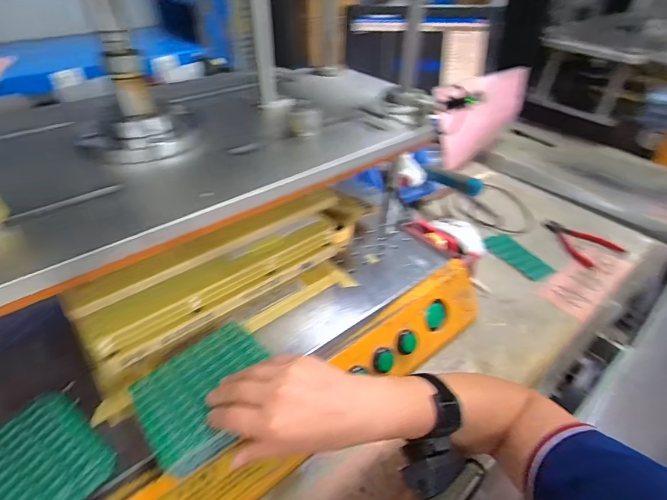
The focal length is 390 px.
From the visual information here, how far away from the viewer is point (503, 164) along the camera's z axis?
1021 millimetres

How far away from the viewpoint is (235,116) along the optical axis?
0.589 metres

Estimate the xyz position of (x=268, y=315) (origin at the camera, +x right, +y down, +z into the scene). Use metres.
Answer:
(-0.084, 0.085, 0.497)

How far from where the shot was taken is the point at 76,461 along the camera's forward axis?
0.312m

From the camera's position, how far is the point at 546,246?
74.9cm

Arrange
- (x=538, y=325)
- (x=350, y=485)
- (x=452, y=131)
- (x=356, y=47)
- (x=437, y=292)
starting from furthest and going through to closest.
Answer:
1. (x=452, y=131)
2. (x=356, y=47)
3. (x=538, y=325)
4. (x=437, y=292)
5. (x=350, y=485)

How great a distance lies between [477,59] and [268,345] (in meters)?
0.785

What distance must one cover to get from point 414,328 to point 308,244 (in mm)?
182

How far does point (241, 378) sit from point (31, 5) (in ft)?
5.441

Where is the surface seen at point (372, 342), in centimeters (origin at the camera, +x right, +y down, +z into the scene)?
(4.8, 11.6, 48.4)

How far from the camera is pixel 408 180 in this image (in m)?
0.782

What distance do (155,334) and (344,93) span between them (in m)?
0.454

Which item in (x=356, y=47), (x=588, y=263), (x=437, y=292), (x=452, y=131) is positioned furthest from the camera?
(x=452, y=131)

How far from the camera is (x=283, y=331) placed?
497mm

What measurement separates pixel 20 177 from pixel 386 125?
0.438 metres

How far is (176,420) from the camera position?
35.2cm

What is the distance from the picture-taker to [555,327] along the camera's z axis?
0.605 meters

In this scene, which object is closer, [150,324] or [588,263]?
[150,324]

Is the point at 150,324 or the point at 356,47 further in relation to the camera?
the point at 356,47

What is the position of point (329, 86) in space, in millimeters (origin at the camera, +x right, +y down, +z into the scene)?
(-7, -271, 641)

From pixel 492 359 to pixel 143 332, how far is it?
0.455 m

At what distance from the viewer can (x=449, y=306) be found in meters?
0.557

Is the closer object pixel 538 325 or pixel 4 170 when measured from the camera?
pixel 4 170
